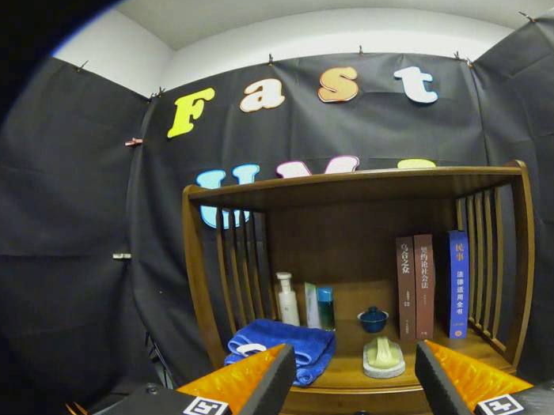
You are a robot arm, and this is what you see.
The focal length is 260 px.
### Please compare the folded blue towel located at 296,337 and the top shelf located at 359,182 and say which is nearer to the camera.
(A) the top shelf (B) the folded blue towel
(A)

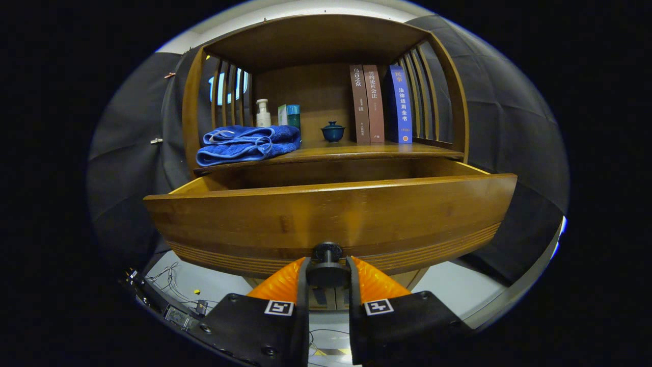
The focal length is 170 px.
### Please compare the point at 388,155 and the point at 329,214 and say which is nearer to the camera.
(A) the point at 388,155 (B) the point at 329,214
(B)

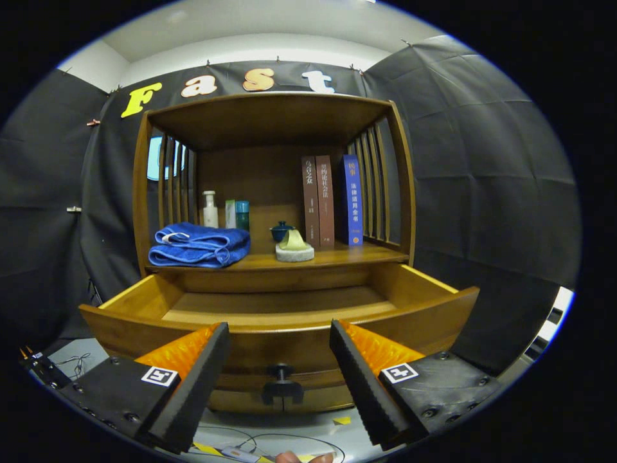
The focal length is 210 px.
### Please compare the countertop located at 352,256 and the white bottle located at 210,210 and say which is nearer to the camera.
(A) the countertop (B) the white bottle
(A)

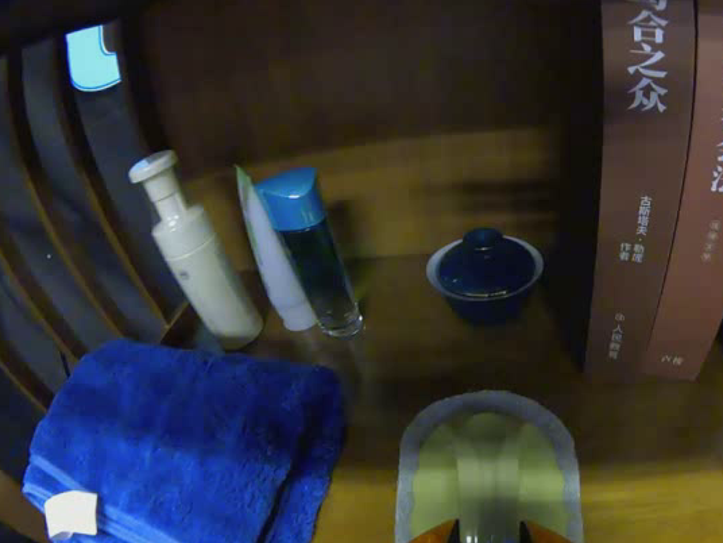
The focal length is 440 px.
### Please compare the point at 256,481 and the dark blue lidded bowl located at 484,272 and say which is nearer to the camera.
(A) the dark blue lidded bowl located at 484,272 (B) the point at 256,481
(B)

